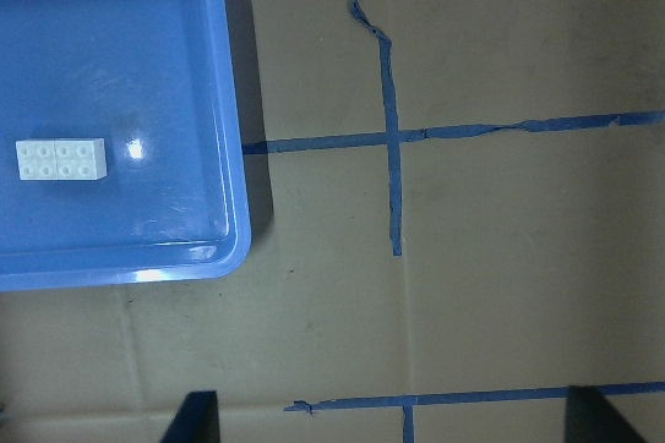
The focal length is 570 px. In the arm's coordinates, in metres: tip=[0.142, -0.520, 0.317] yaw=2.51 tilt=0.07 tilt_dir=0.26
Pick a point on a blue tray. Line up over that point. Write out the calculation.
Blue tray: pixel (90, 39)
Where the gripper would land: (379, 207)
Error right in the picture ≈ -0.232 m
Error up in the picture ≈ 0.140 m
Picture right, in the arm's axes = (cos(yaw), sin(yaw)) = (cos(2.51), sin(2.51)) = (-0.807, 0.590)
Picture up, in the arm's axes = (-sin(yaw), cos(yaw)) = (-0.590, -0.807)
Move = error right × picture right + error up × picture up = -0.232 × (-0.807, 0.590) + 0.140 × (-0.590, -0.807) = (0.105, -0.250) m
New position = tip + move = (0.142, -0.520) + (0.105, -0.250) = (0.247, -0.770) m
Length of the move = √(0.105² + (-0.250)²) = 0.271 m
Lined up before the move (within 0.02 m)? 0.271 ≥ 0.02, so no
